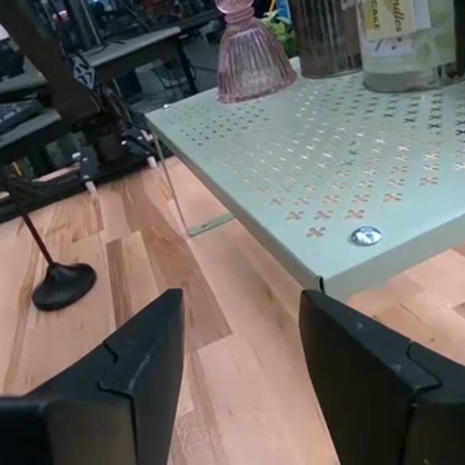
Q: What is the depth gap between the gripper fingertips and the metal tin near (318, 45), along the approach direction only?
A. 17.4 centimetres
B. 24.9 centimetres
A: B
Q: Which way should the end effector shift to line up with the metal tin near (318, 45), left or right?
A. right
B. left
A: A
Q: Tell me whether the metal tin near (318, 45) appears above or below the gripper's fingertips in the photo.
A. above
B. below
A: A
